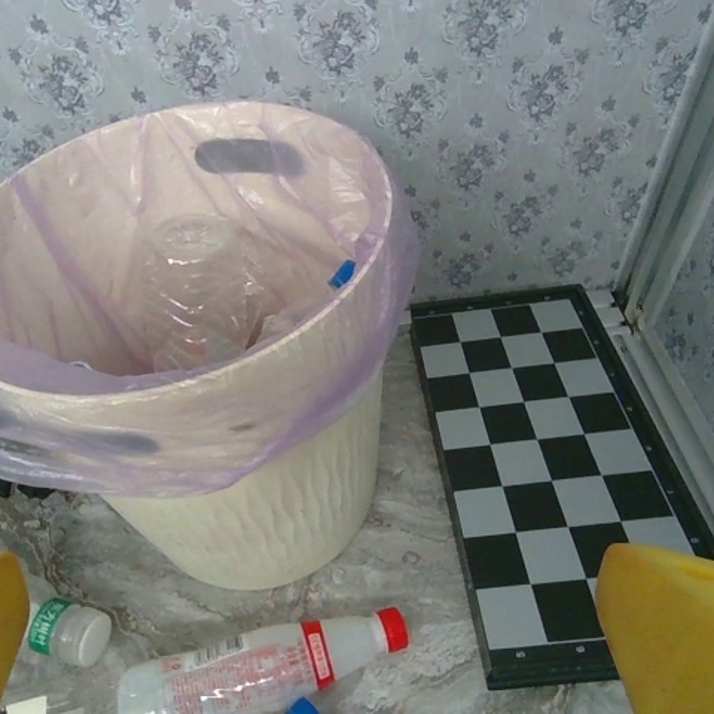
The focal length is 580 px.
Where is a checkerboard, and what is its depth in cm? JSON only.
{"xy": [543, 448], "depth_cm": 48.7}
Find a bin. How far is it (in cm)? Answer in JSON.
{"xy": [261, 490], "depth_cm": 33.6}
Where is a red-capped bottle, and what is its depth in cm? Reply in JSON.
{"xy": [261, 664], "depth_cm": 39.4}
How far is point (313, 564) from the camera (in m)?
0.467
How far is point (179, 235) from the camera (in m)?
0.365
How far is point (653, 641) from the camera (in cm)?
8.0
